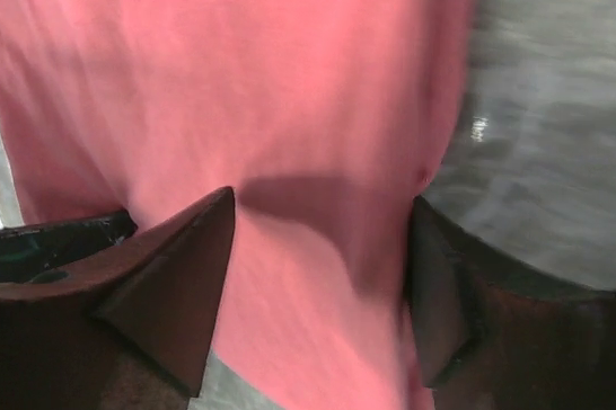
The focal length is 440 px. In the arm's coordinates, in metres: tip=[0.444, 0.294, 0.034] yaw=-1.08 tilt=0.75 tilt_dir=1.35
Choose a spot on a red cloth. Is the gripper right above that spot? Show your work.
Red cloth: at (184, 36)
Spot straight below the gripper: (314, 199)
Error right in the image ≈ -0.053 m
Error up in the image ≈ 0.049 m
Image right, in the arm's axes = (cos(yaw), sin(yaw)) = (cos(-1.08), sin(-1.08)) = (0.471, -0.882)
Image up, in the arm's axes = (-sin(yaw), cos(yaw)) = (0.882, 0.471)
Move = error right * image right + error up * image up = -0.053 * (0.471, -0.882) + 0.049 * (0.882, 0.471) = (0.018, 0.070) m
Target = tip + move = (0.444, 0.294) + (0.018, 0.070) = (0.462, 0.364) m
Length of the move = sqrt(0.018^2 + 0.070^2) = 0.072 m
Lined up (within 0.02 m)? 0.072 >= 0.02, so no
